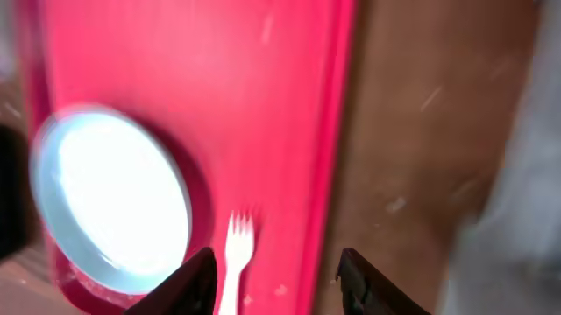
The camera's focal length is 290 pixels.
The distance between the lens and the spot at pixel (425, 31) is 17.6 centimetres.
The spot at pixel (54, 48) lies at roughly 26.1 centimetres from the camera.
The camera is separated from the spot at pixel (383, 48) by 18.5 centimetres.
